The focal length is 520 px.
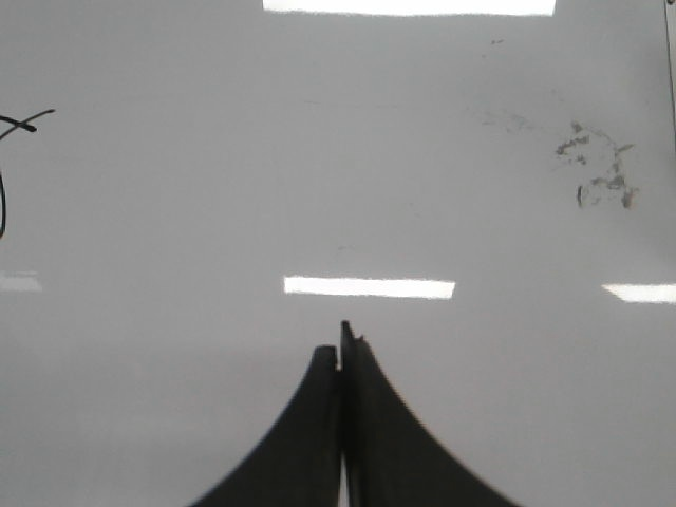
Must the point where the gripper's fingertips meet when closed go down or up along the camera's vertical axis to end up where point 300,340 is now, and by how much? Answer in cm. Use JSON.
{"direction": "down", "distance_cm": 3.1}

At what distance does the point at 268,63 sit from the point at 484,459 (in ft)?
0.954

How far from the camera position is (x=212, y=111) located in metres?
0.350

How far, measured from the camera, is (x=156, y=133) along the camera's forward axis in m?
0.347

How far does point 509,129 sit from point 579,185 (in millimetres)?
58

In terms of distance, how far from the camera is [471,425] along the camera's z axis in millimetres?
324

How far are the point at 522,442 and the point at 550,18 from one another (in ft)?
0.922

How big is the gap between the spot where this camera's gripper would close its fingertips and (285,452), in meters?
0.045

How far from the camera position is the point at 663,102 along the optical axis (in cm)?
35.3

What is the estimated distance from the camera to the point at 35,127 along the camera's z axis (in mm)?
347

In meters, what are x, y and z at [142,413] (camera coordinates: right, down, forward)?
(-0.119, 0.106, 0.323)

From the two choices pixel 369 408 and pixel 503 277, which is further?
pixel 503 277

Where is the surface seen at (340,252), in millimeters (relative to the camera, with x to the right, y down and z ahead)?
(4, 8, 338)

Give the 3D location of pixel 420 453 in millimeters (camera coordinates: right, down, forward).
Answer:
(12, 29, 72)

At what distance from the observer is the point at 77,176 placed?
0.343 meters

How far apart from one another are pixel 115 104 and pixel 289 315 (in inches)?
7.20

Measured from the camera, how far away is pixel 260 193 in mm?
343

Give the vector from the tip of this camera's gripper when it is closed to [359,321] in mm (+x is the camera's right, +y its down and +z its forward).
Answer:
(13, 19, 216)

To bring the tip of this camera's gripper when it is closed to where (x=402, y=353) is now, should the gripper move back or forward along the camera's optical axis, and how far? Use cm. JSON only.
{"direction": "forward", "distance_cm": 21.3}

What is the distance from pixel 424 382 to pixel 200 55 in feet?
0.859

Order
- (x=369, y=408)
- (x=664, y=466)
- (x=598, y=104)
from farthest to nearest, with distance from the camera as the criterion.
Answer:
(x=598, y=104), (x=664, y=466), (x=369, y=408)

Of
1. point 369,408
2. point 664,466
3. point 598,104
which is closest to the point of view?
point 369,408

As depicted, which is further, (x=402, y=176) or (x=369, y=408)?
(x=402, y=176)

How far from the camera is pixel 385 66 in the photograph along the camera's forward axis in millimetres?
355

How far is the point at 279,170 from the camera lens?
1.131 feet

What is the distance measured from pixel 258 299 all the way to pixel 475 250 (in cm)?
14.4

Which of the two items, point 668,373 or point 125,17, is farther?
point 125,17
